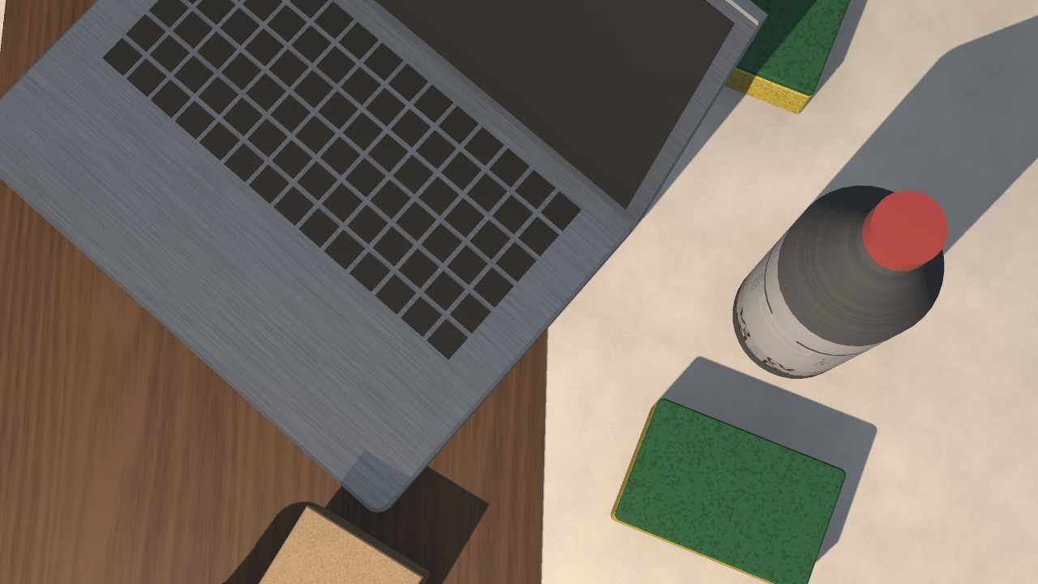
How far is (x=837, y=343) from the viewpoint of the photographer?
581 mm

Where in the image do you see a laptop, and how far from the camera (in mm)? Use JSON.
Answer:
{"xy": [363, 186], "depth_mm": 715}

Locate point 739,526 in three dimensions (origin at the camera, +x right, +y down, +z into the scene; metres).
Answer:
(0.113, 0.120, 0.655)

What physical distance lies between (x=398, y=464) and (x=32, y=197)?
0.832 feet

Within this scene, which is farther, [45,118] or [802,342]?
[45,118]

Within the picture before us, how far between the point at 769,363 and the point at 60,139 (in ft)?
1.354

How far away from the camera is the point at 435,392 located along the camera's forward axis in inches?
27.36

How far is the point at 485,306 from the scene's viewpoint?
703 millimetres

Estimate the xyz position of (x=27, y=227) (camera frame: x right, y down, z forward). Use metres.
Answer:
(-0.278, -0.036, 0.725)

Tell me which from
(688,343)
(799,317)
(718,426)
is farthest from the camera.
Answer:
(688,343)

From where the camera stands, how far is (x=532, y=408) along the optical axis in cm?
70.5

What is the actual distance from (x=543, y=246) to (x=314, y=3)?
0.635ft

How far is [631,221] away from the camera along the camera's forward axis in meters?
0.709

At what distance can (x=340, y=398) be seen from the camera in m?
0.694

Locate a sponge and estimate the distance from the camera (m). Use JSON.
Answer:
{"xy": [728, 495], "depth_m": 0.658}

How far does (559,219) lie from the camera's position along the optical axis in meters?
0.711

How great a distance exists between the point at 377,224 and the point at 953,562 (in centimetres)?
36.2

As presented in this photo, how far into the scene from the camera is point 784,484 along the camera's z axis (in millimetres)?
658
